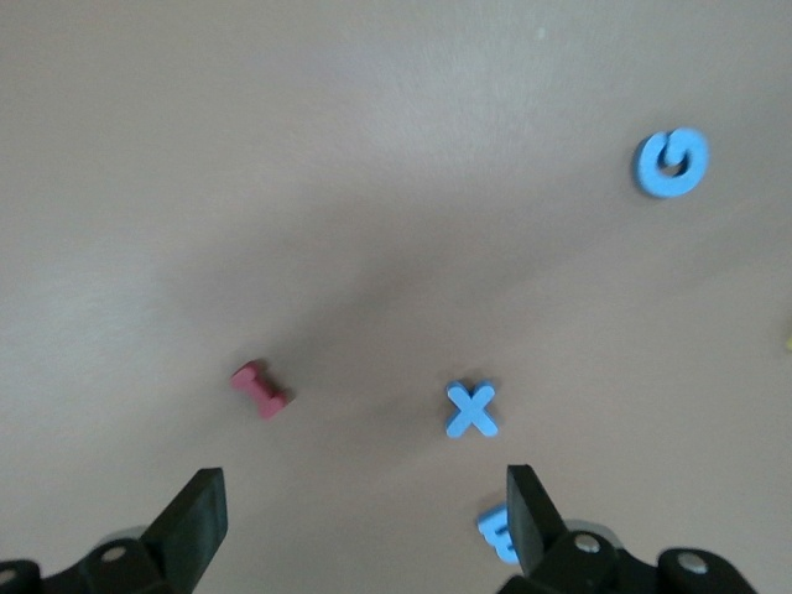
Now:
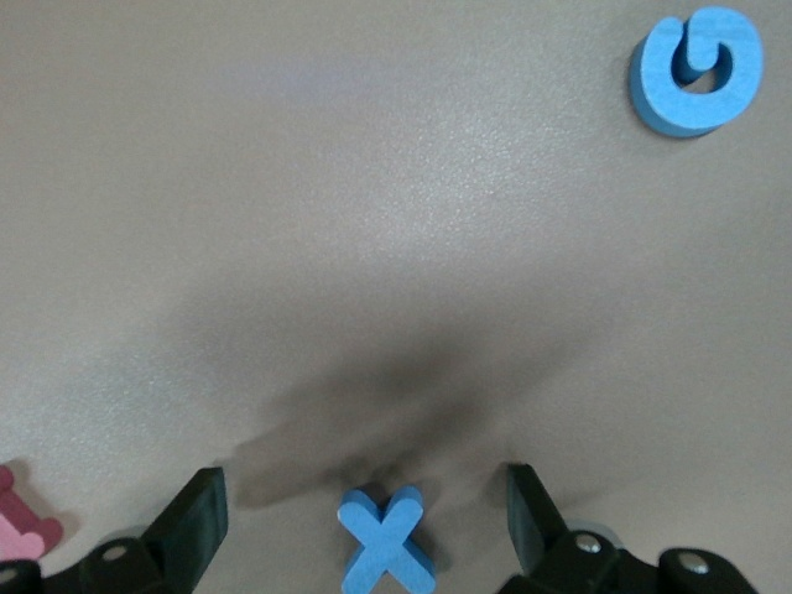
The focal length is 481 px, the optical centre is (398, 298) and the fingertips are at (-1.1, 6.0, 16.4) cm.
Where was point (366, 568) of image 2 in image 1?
[461, 422]
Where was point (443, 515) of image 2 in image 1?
[502, 396]
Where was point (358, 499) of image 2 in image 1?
[459, 385]
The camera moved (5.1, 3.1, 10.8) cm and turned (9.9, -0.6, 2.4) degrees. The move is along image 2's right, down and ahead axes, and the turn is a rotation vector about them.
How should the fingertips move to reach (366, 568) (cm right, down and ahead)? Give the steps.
Same point in image 1: (461, 422)
Lens distortion: small
With the camera's turn undone = (461, 422) rotated by (-9.9, 0.6, -2.4) degrees = (478, 513)
Disparity in x = 478 - 366 = 112 px
Pixels from centre = 478 - 398 = 80 px
Depth = (focal length * move right - pixels from centre * move ahead) / disparity = (481 * 5.1 - 80 * 10.8) / 112 = (2453.1 - 864) / 112 = 1589.1 / 112 = 14.2 cm
Right of the camera = (x - centre x) * depth / focal length = (366 - 398) * 14.2 / 481 = -0.9 cm
Down from the camera = (y - centre y) * depth / focal length = (568 - 298) * 14.2 / 481 = 8.0 cm
Offset = (right, down, depth) - fingertips = (-0.9, 8.0, 14.2) - (-1.1, 6.0, 16.4) = (0.2, 2.0, -2.2) cm
Between the fingers? no
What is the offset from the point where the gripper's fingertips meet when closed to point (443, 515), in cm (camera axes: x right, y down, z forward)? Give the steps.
Same point in image 1: (502, 396)
Lens distortion: small
With the camera's turn undone = (502, 396) rotated by (-9.9, 0.6, -2.4) degrees = (519, 482)
Disparity in x = 519 - 443 = 76 px
Pixels from centre = 519 - 398 = 121 px
Depth = (focal length * move right - pixels from centre * move ahead) / disparity = (481 * 5.1 - 121 * 10.8) / 76 = (2453.1 - 1306.8) / 76 = 1146.3 / 76 = 15.1 cm
Right of the camera = (x - centre x) * depth / focal length = (443 - 398) * 15.1 / 481 = 1.4 cm
Down from the camera = (y - centre y) * depth / focal length = (515 - 298) * 15.1 / 481 = 6.8 cm
Offset = (right, down, depth) - fingertips = (1.4, 6.8, 15.1) - (-1.1, 6.0, 16.4) = (2.5, 0.8, -1.3) cm
Between the fingers? maybe
